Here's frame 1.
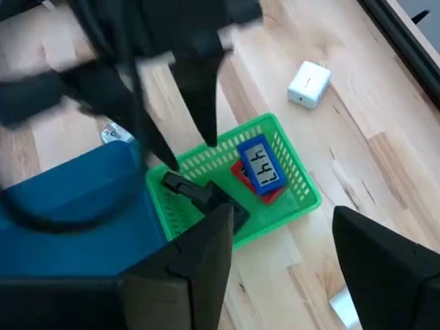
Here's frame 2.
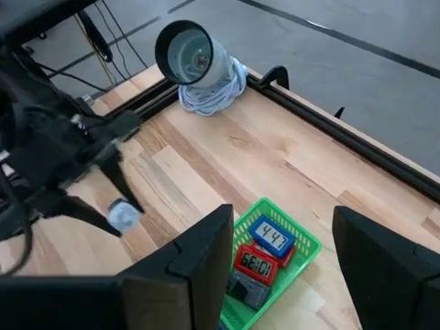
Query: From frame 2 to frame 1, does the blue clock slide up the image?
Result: yes
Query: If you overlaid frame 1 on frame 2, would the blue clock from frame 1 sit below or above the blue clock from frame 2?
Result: above
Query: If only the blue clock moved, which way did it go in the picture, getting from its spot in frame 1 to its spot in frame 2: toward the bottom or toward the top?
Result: toward the bottom
